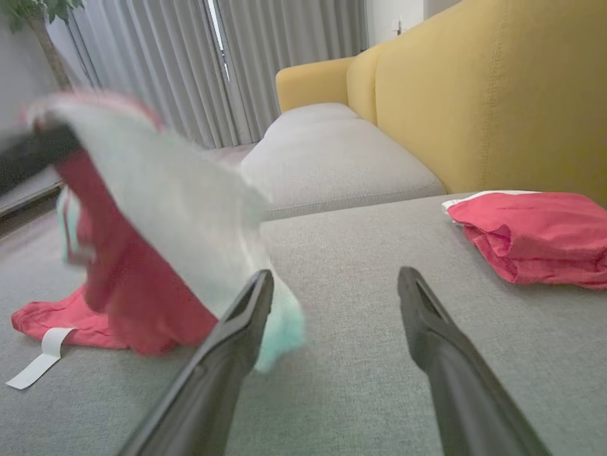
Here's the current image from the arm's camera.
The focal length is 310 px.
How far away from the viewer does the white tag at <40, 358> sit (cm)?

27.0 cm

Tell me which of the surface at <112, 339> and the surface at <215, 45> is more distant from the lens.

the surface at <215, 45>

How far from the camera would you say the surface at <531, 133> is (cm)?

51.6 cm

